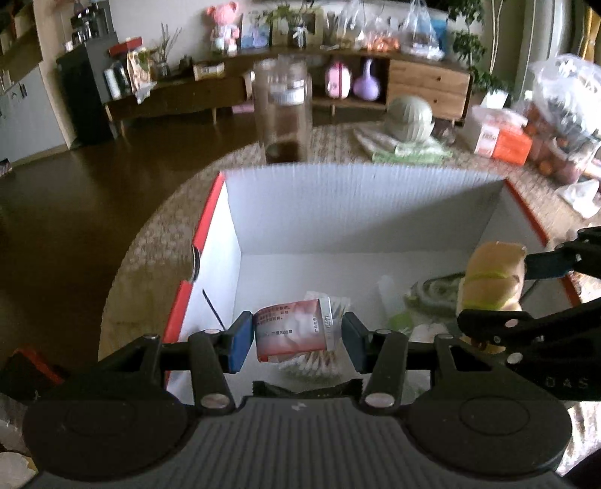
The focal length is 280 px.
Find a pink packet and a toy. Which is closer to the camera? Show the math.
Pink packet: pixel (301, 326), depth ≈ 14.0 cm
Toy: pixel (224, 34), depth ≈ 137.4 cm
Compare the depths: 14.0 < 137.4
Closer to the camera: pink packet
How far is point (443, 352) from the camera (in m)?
0.078
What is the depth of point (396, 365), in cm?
7.5
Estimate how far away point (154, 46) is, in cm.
150.4
